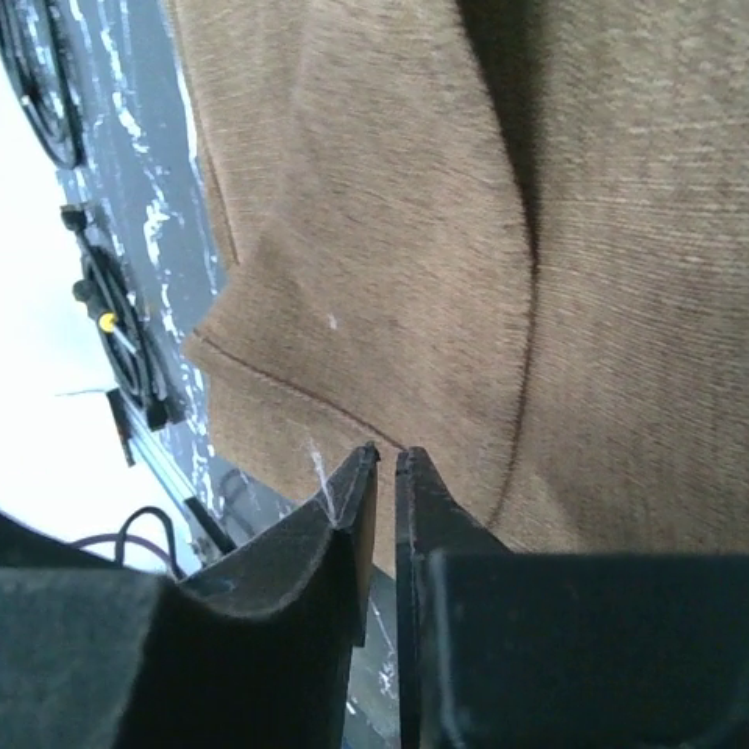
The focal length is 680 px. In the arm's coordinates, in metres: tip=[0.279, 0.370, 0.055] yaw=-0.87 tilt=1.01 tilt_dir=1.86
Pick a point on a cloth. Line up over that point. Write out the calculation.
Cloth: pixel (556, 198)
Spot straight below the gripper: (485, 418)
Error right in the picture ≈ 0.014 m
Error up in the picture ≈ 0.056 m
Picture right, in the arm's axes = (cos(yaw), sin(yaw)) = (cos(-0.87), sin(-0.87)) = (0.645, -0.764)
Picture up, in the arm's axes = (-sin(yaw), cos(yaw)) = (0.764, 0.645)
Move = error right * picture right + error up * picture up = 0.014 * (0.645, -0.764) + 0.056 * (0.764, 0.645) = (0.052, 0.025) m
Target = tip + move = (0.279, 0.370) + (0.052, 0.025) = (0.331, 0.395) m
Length of the move = sqrt(0.052^2 + 0.025^2) = 0.058 m
Lined up already (within 0.02 m)? 0.058 >= 0.02, so no
